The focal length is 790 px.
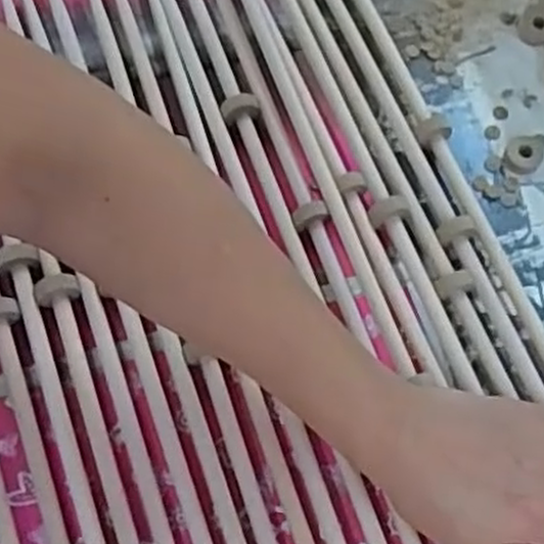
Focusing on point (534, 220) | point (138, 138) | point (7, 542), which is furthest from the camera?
point (534, 220)

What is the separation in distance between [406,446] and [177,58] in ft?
1.031

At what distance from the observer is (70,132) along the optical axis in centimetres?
33.0

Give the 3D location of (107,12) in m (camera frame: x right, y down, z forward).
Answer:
(-0.114, -0.179, 0.574)

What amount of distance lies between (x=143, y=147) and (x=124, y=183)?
0.73 inches

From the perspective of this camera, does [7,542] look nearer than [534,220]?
Yes

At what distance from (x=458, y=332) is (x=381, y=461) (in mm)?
122

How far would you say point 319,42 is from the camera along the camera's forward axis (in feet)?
1.856

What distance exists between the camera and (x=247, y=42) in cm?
56.0

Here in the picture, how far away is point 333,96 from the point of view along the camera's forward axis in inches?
21.76

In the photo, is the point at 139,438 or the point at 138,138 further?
the point at 139,438

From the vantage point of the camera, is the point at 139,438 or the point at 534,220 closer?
the point at 139,438

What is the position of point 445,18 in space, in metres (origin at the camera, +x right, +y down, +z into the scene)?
(0.125, -0.181, 0.583)

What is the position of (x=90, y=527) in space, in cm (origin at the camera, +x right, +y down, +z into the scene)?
(-10.1, 14.3, 43.5)

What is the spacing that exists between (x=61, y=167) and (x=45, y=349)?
172 mm

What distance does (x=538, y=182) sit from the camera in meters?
0.531

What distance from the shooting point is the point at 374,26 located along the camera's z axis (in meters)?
0.575

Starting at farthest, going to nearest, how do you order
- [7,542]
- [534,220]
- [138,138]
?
1. [534,220]
2. [7,542]
3. [138,138]

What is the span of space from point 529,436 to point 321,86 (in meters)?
0.275

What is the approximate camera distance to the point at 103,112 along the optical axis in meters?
0.341

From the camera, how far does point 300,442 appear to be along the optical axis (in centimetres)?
45.7

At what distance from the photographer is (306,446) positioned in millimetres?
455

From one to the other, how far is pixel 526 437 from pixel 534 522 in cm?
4.5
